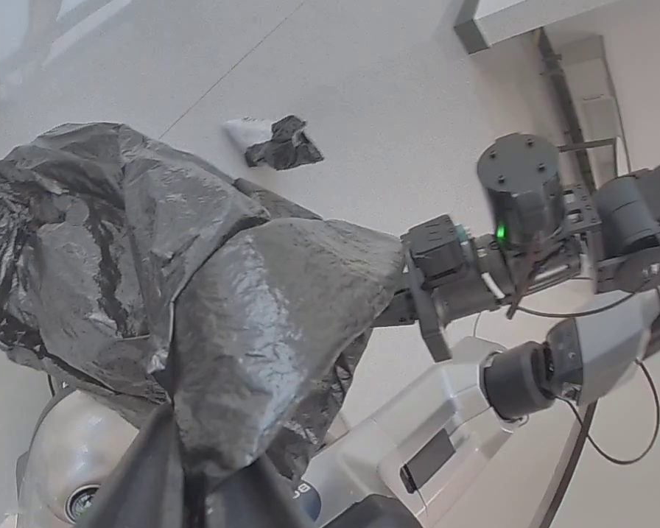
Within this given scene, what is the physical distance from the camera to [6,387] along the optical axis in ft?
1.40

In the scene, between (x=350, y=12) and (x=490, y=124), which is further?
(x=490, y=124)

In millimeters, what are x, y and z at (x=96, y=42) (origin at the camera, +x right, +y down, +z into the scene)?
(-366, -371, 480)

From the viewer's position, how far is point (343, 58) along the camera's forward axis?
911 mm

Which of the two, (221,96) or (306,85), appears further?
(306,85)

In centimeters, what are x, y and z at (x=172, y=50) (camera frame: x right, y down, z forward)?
(-26.4, -39.0, 58.3)

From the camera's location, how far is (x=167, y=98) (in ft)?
1.91

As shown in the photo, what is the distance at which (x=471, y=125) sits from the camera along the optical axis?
1423 millimetres

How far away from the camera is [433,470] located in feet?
1.36

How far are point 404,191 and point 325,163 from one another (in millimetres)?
307

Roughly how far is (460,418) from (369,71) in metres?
0.86

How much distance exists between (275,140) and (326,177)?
264 mm

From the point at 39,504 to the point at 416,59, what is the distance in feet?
4.53

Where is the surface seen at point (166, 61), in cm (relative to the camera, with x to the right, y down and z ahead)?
(-27.4, -36.4, 57.6)

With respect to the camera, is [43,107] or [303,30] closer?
[43,107]

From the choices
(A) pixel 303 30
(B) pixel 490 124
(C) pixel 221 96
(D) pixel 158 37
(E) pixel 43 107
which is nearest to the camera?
(E) pixel 43 107

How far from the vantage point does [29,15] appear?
390 millimetres

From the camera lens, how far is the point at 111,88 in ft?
1.67

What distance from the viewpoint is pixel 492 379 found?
47.5 centimetres

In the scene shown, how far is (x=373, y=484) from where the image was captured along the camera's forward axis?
357 millimetres

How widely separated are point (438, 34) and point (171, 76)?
110.2cm

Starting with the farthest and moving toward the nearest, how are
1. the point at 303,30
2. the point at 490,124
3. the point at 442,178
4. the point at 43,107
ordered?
the point at 490,124, the point at 442,178, the point at 303,30, the point at 43,107

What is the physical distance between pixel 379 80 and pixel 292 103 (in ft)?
1.16
